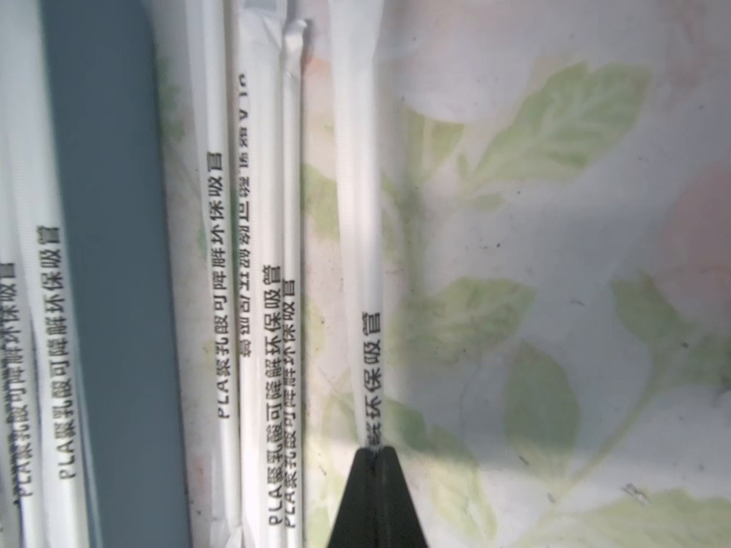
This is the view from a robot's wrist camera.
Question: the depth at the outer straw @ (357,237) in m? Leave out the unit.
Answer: 0.099

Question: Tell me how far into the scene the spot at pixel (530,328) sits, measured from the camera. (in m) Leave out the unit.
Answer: 0.105

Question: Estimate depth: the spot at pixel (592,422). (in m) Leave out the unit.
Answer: 0.106

